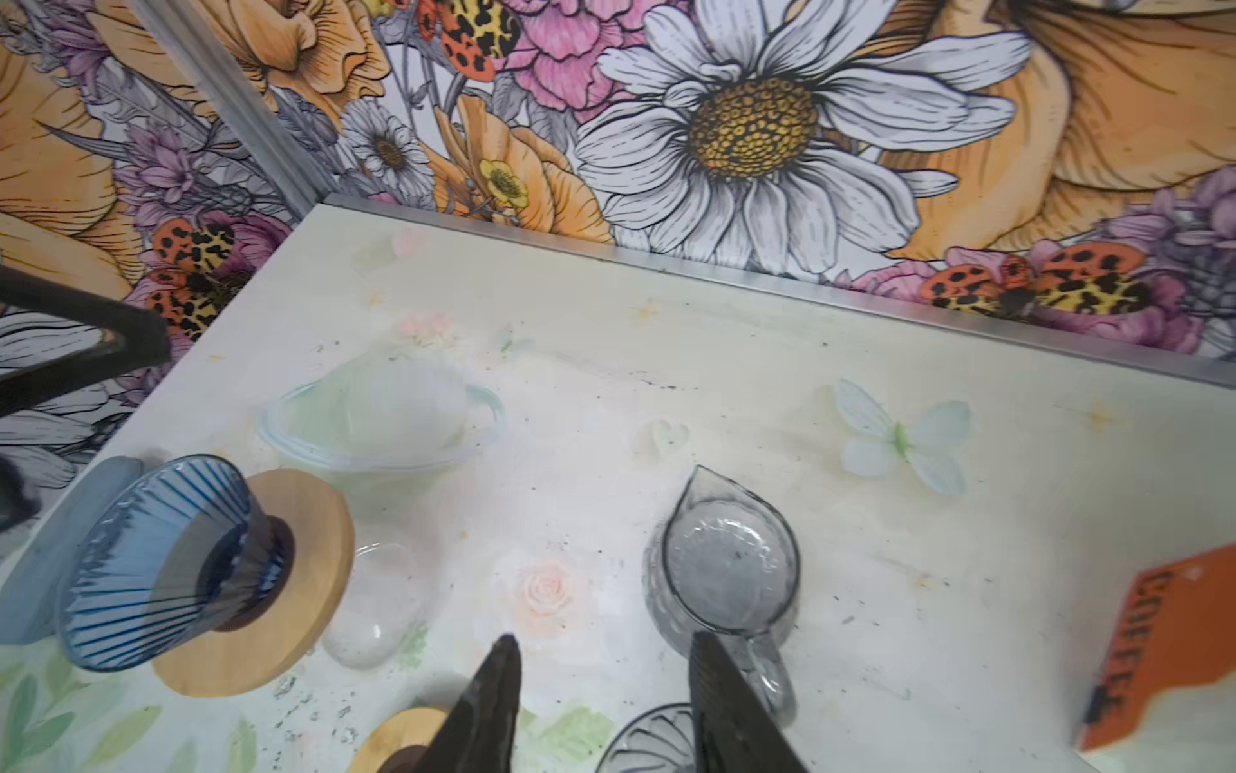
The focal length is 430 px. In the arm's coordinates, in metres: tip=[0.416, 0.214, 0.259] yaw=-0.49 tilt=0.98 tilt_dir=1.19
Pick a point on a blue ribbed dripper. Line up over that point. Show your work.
Blue ribbed dripper: at (161, 556)
Where the gripper would land: (655, 661)
Gap right in the picture ≈ -0.268 m
Gap up in the picture ≈ 0.050 m
Picture right, in the arm's axes = (cos(yaw), sin(yaw)) = (cos(-0.49), sin(-0.49)) = (0.882, -0.471)
Picture up, in the arm's axes = (-sin(yaw), cos(yaw)) = (0.471, 0.882)
Move = gap right × picture right + gap up × picture up = -0.268 × (0.882, -0.471) + 0.050 × (0.471, 0.882) = (-0.213, 0.170) m
Goal = tip + move = (0.416, 0.214) + (-0.213, 0.170) = (0.203, 0.384) m
Length of the move = √((-0.213)² + 0.170²) = 0.273 m
Lined up before the move (within 0.02 m)? 0.273 ≥ 0.02, so no
